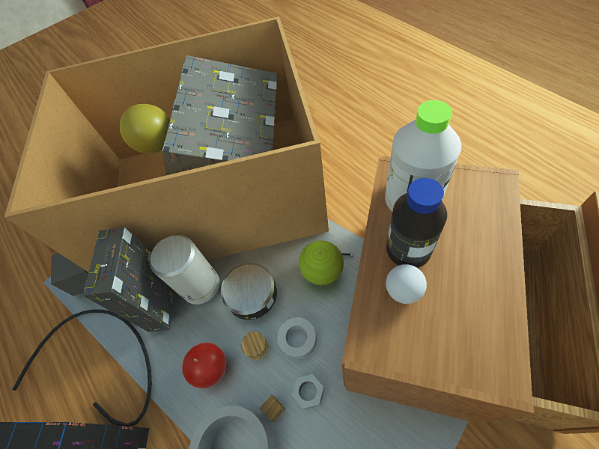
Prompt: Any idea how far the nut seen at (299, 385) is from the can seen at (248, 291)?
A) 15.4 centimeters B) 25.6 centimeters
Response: A

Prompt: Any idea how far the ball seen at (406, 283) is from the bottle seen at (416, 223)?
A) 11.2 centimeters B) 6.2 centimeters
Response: B

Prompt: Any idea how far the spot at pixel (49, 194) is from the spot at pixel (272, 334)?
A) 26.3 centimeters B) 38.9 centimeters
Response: B

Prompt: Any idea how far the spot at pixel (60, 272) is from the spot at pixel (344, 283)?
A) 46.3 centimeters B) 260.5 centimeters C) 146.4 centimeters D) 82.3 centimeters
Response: A

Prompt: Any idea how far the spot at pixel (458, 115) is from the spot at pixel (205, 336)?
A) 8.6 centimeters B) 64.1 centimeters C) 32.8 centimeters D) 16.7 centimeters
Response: B

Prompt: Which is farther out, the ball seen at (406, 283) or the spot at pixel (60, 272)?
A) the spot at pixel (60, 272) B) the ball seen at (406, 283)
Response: A

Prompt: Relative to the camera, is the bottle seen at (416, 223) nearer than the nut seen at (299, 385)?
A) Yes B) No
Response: A

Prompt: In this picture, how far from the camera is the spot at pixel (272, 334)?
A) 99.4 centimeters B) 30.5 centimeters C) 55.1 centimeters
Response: C

